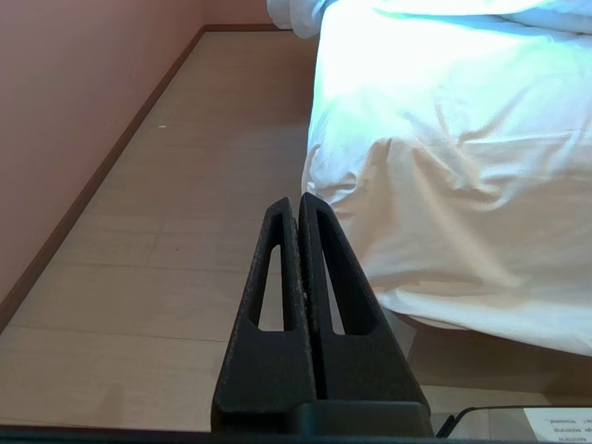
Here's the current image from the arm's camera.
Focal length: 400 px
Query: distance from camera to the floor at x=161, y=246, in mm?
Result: 1009 mm.
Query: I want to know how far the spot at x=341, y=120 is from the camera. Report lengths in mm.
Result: 449 mm.
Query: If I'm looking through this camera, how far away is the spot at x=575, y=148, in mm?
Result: 416 mm.
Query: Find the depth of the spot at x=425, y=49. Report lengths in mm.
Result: 514 mm.
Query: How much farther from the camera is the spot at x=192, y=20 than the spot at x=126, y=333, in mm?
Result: 1152 mm.
